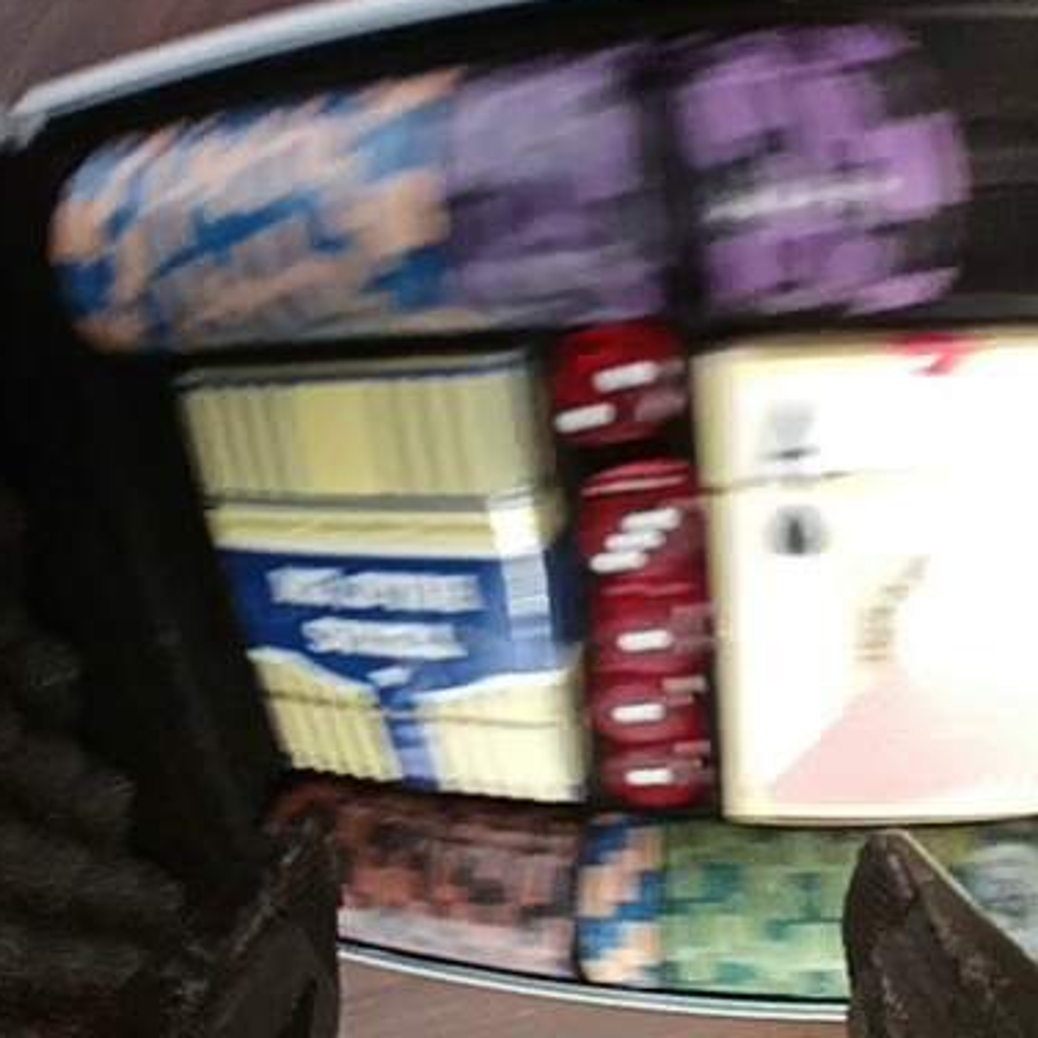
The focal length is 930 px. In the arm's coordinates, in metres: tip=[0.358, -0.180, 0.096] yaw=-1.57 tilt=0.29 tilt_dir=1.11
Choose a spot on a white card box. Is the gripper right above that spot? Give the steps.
White card box: pixel (929, 557)
Going straight down, the gripper lands at: (693, 598)
Gap right in the picture ≈ 0.038 m
Gap up in the picture ≈ 0.015 m
Picture right, in the arm's axes = (cos(yaw), sin(yaw)) = (cos(-1.57), sin(-1.57)) = (0.001, -1.000)
Picture up, in the arm's axes = (-sin(yaw), cos(yaw)) = (1.000, 0.001)
Move = gap right × picture right + gap up × picture up = 0.038 × (0.001, -1.000) + 0.015 × (1.000, 0.001) = (0.015, -0.038) m
Goal = tip + move = (0.358, -0.180) + (0.015, -0.038) = (0.373, -0.218) m
Length of the move = √(0.015² + (-0.038)²) = 0.041 m
Lined up (within 0.02 m)? 0.041 ≥ 0.02, so no
